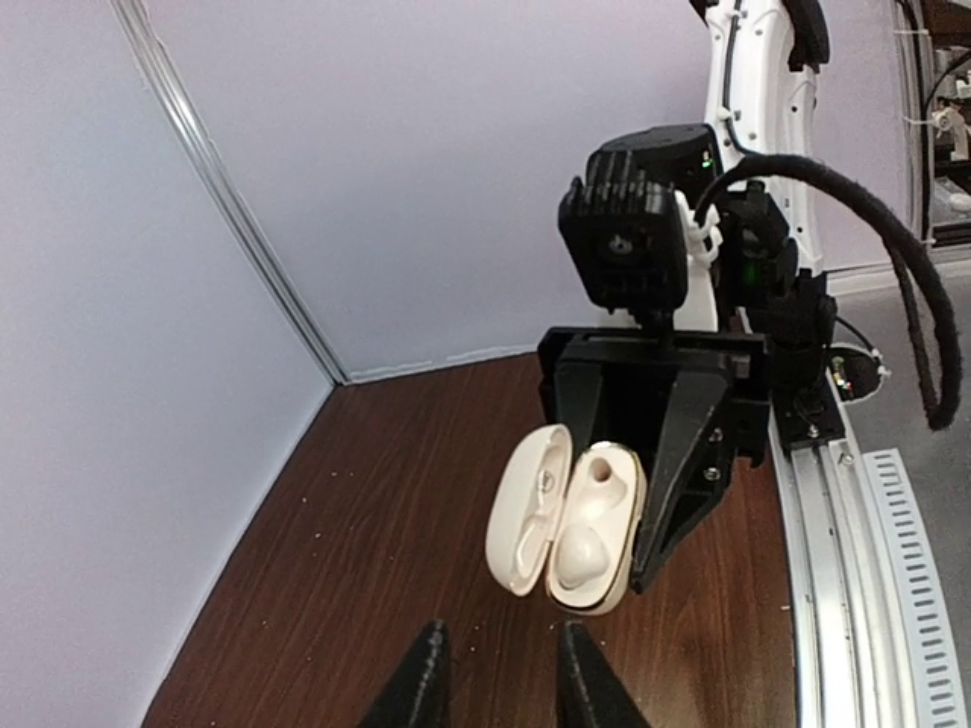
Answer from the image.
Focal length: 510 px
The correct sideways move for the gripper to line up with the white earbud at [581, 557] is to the right.
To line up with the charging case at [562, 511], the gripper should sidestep right.
